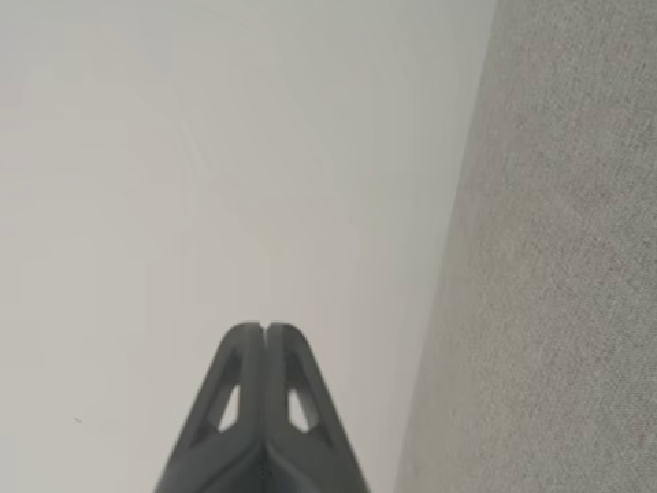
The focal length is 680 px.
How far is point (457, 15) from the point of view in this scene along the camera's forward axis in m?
0.52

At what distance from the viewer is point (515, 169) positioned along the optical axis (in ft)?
1.04

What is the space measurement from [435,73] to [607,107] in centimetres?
31.4

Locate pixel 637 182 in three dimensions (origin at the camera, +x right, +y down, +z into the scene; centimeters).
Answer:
(9.4, -2.0, 21.8)

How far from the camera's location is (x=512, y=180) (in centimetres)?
32.0

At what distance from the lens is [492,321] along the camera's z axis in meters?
0.34

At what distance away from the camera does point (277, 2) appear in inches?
19.40

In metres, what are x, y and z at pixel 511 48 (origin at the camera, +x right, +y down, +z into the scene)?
(0.086, -0.094, 0.332)

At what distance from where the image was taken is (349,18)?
1.666ft

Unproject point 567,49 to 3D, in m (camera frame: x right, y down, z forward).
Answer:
(0.090, -0.075, 0.267)

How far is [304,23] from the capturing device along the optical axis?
0.50m

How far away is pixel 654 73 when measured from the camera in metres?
0.21

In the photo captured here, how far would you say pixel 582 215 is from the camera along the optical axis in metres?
0.25
